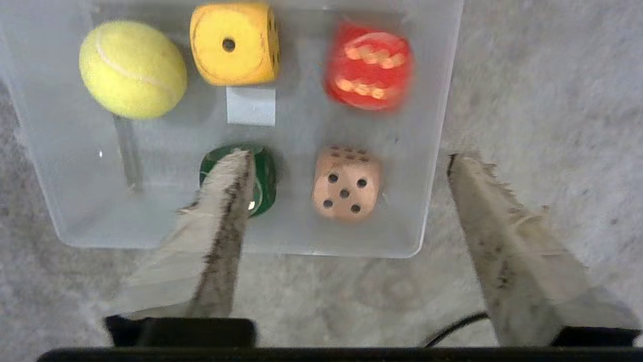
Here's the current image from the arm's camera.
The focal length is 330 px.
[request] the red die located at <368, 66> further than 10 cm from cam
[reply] Yes.
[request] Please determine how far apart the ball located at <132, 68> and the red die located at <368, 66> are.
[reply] Somewhere around 16.1 cm.
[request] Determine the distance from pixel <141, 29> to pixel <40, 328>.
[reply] About 37.1 cm.
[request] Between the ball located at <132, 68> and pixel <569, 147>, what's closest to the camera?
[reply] Closer: the ball located at <132, 68>
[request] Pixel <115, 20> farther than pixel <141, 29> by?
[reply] 3.6 cm more distance.
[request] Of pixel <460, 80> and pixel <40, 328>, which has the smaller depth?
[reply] pixel <460, 80>
